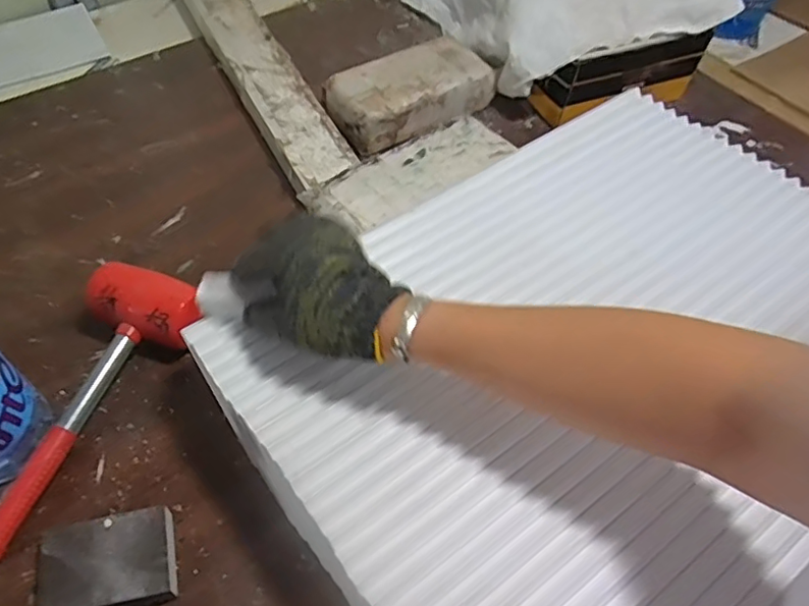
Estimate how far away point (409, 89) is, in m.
0.757
